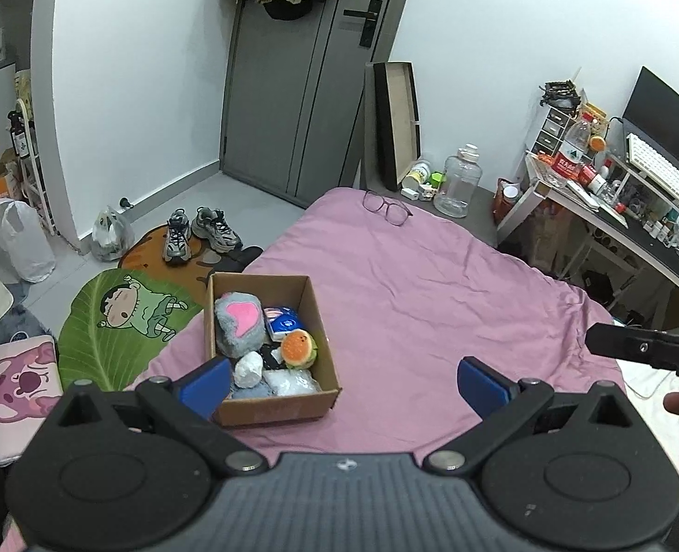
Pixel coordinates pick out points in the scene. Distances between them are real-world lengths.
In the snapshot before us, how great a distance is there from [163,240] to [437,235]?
3.579ft

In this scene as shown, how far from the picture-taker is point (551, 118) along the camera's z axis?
0.895m

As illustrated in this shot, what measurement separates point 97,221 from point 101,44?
2.224ft

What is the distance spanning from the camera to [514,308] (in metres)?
0.715

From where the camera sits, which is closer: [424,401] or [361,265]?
[424,401]

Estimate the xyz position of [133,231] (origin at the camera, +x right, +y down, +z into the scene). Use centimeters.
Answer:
(-90.5, -19.7, 132.0)

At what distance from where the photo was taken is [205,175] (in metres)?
1.718

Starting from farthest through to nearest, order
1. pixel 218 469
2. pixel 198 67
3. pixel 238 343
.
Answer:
pixel 198 67
pixel 238 343
pixel 218 469

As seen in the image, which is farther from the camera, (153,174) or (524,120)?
(153,174)

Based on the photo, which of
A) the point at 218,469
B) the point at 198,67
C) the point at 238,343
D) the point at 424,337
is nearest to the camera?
the point at 218,469

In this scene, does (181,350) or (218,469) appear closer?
(218,469)

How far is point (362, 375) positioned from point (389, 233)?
1.301 ft

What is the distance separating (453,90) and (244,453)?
1374 millimetres

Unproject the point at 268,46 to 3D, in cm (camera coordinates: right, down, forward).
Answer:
(-32.8, -104.8, 130.6)

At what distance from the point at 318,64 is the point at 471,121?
0.682 meters

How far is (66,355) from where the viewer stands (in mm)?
829

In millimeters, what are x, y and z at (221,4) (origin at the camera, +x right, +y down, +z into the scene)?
(-539, -1218, 1134)

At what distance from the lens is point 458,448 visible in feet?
0.207

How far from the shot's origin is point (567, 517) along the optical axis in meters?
0.037

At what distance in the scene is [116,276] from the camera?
111.7 cm

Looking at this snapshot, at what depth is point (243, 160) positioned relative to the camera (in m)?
1.729

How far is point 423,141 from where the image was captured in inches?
51.06

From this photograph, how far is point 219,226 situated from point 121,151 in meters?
0.542
